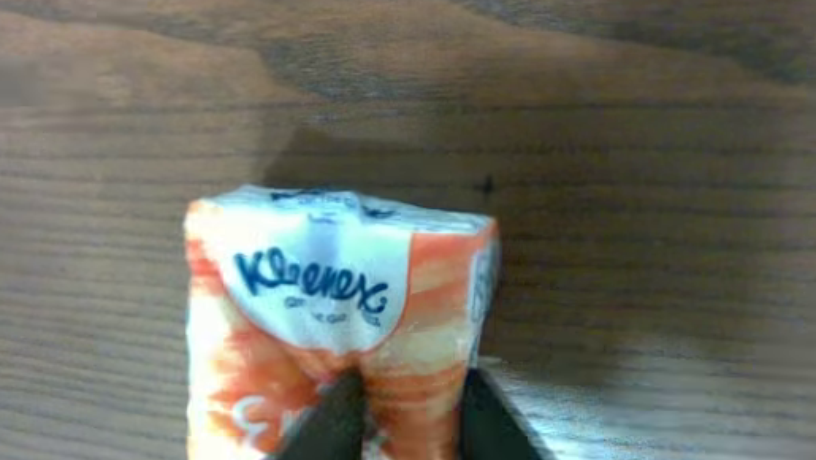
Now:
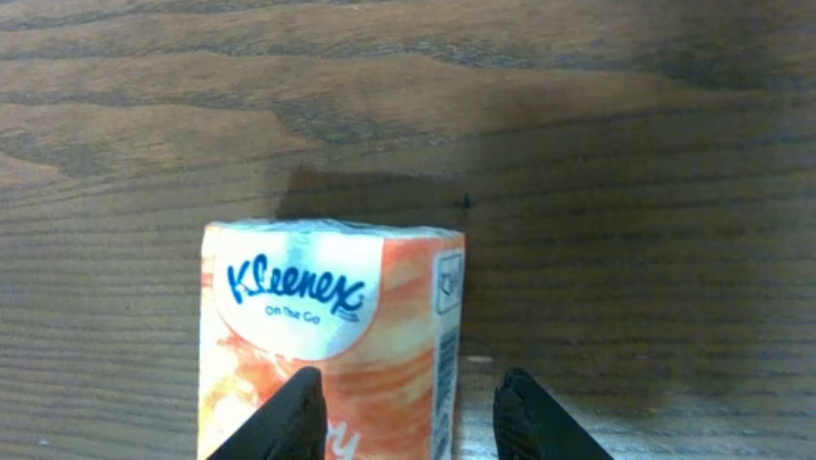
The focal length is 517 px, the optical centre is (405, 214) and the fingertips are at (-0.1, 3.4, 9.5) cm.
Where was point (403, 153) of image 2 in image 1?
[416, 119]
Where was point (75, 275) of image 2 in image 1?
out of view
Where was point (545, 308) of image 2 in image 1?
[564, 312]
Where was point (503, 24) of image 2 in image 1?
out of view
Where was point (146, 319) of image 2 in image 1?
[87, 284]
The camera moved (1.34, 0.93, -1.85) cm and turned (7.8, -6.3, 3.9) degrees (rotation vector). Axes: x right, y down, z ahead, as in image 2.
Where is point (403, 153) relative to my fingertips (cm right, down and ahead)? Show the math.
Match in image 1: (416, 119)
Lens distortion: small
Corrected for the turn = (416, 119) rotated by (-7.8, 6.3, -3.9) degrees = (469, 188)
Disparity in x = 469 - 403 = 66 px
Pixels from centre = 469 - 405 = 64 px
Depth = (focal length × move right - pixels from centre × move ahead) / disparity = (517 × 1.34 - 64 × (-1.85)) / 66 = (692.78 - (-118.4)) / 66 = 811.18 / 66 = 12.3 cm
Right of the camera = (x - centre x) × depth / focal length = (403 - 405) × 12.3 / 517 = 0.0 cm
Down from the camera = (y - centre y) × depth / focal length = (153 - 214) × 12.3 / 517 = -1.5 cm
From the fingertips = (right, down, depth) - fingertips = (0.0, -1.5, 12.3) - (-0.1, 3.4, 9.5) = (0.1, -4.9, 2.8) cm
Is that point where the fingertips would close? no
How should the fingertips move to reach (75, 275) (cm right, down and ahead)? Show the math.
Match in image 1: out of view, so can't triangulate
Depth by eye ≈ 15.8 cm
Right of the camera = (x - centre x) × depth / focal length = (75 - 405) × 15.8 / 517 = -10.1 cm
Down from the camera = (y - centre y) × depth / focal length = (275 - 214) × 15.8 / 517 = 1.9 cm
From the fingertips = (right, down, depth) - fingertips = (-10.1, 1.9, 15.8) - (-0.1, 3.4, 9.5) = (-10.0, -1.5, 6.3) cm
Is that point where the fingertips would close? no
